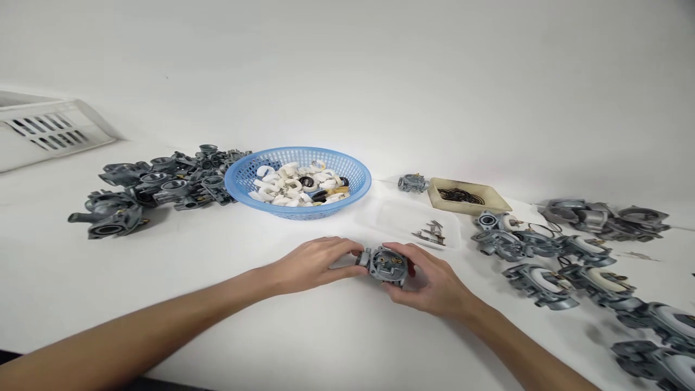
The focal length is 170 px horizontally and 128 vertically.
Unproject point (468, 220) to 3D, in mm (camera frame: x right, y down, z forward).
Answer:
(305, 87, 423)

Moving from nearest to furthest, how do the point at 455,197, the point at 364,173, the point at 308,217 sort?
the point at 308,217, the point at 364,173, the point at 455,197

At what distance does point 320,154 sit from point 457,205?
38.3 centimetres

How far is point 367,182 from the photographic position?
344 millimetres

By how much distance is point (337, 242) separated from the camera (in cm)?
24.9

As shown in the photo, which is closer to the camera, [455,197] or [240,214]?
[240,214]

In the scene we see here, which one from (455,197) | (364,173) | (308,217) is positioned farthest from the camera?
(455,197)

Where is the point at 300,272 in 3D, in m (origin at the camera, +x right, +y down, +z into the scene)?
(-0.058, 0.132, 0.215)

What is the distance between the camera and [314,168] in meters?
0.465

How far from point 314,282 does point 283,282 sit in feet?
0.129

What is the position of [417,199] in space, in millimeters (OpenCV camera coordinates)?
(197, 19, 465)

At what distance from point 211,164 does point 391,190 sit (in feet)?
1.623

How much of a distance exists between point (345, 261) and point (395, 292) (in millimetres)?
104

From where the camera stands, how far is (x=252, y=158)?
0.372 m

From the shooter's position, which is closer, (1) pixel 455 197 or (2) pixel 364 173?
(2) pixel 364 173

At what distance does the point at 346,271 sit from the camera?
230mm

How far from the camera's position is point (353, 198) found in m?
0.299

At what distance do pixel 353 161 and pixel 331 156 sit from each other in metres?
0.067

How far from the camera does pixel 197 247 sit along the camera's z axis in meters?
0.288

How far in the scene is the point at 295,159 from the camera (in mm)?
448

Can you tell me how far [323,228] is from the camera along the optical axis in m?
0.351

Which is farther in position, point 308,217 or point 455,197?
point 455,197

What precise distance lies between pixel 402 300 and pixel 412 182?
34.4cm
